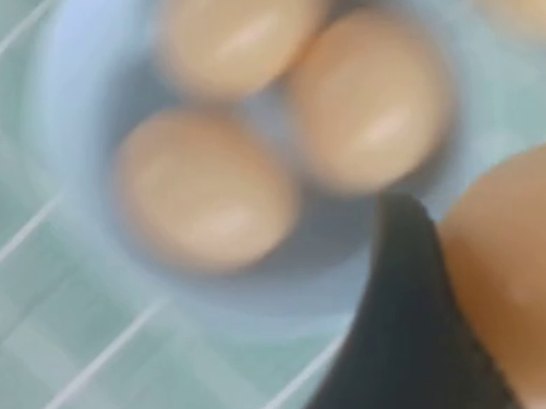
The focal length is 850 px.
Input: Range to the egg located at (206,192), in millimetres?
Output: 232 millimetres
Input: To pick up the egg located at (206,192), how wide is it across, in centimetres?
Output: 5.2 centimetres
